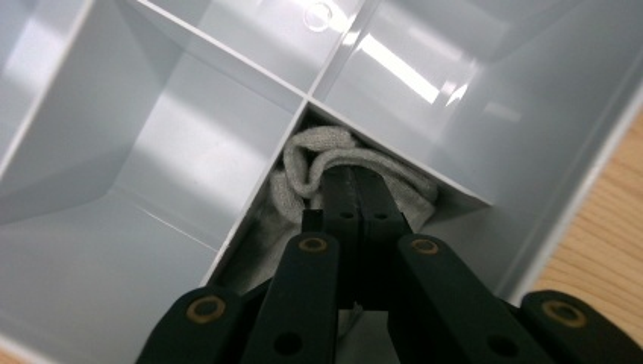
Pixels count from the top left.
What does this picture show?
It shows a close view from above of a black gripper with its tips at a piece of soft grey fabric inside a glossy, light grey plastic tray with compartments, which sits on a wood-grain surface.
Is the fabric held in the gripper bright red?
No, the fabric at the gripper's tips is grey.
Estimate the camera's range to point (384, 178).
around 10.3 centimetres
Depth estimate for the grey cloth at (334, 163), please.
around 9.9 centimetres
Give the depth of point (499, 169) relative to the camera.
around 9.8 centimetres
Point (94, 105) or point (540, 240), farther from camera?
point (94, 105)
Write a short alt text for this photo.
A black gripper reaches into a compartment of a light grey divided tray and touches a bunched grey fabric item.
